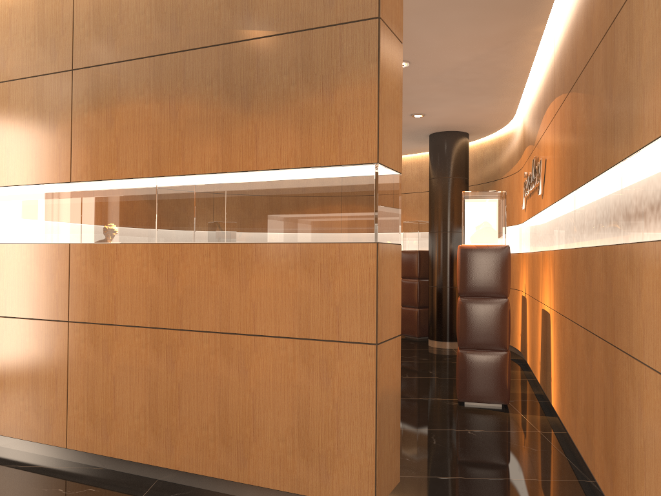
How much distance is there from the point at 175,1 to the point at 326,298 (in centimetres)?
203

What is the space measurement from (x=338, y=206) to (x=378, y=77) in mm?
689

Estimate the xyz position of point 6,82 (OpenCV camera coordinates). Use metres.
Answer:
(-2.30, -1.17, 4.06)

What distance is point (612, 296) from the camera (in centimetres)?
293

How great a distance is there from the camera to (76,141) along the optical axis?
148 inches

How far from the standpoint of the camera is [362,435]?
9.57ft

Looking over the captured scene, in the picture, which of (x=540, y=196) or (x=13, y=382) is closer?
(x=13, y=382)

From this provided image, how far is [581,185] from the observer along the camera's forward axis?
373 centimetres

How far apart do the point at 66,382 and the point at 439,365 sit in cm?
479

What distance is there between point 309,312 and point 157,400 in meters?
1.17

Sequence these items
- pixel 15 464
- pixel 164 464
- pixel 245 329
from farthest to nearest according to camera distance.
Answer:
pixel 15 464
pixel 164 464
pixel 245 329

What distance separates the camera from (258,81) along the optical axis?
3.21 meters

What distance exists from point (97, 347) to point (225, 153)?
4.98ft

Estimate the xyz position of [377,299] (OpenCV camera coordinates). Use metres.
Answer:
(0.24, 0.26, 2.91)

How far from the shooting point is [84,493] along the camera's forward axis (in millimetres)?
3295

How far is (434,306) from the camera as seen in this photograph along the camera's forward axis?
8.81 metres

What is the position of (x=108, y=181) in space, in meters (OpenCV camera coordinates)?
(-1.42, -0.43, 3.66)

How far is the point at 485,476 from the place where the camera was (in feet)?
11.8

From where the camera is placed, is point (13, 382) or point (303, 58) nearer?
point (303, 58)

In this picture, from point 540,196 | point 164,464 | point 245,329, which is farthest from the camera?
point 540,196

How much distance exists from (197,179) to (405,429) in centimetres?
260

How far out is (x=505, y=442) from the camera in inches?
168

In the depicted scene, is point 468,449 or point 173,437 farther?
point 468,449
